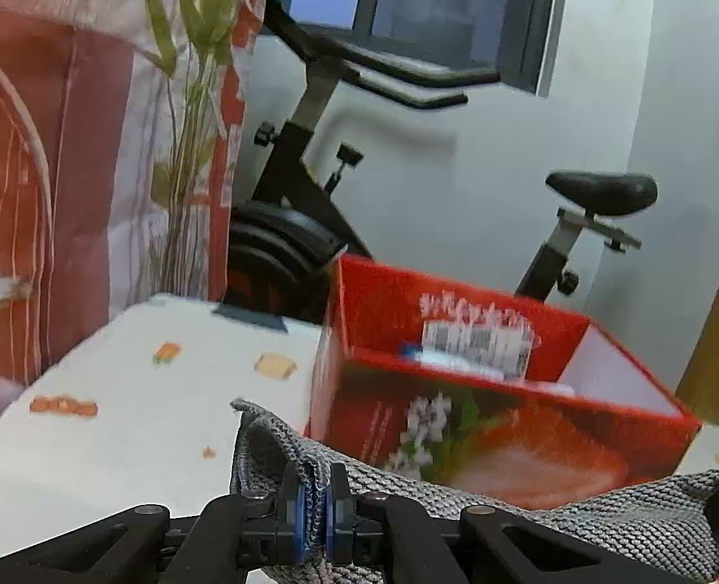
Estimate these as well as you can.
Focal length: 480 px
Which lies at the greater depth: the spot at column 192, row 135 or the open red strawberry-print box located at column 483, row 434?
spot at column 192, row 135
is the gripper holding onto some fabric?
yes, the gripper is pinching a piece of grey fabric.
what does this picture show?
a black gripper holds a grey cloth in front of an open red box on a white surface, with an exercise bike behind it.
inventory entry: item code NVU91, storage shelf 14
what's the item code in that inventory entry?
it's NVU91
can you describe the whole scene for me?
a black gripper is pinching a grey knitted cloth near a white surface with small orange and tan prints on it. an open red box with a strawberry picture sits just behind the cloth. further back there's a black exercise bike against a pale wall, with a window above and a patterned curtain on the left.
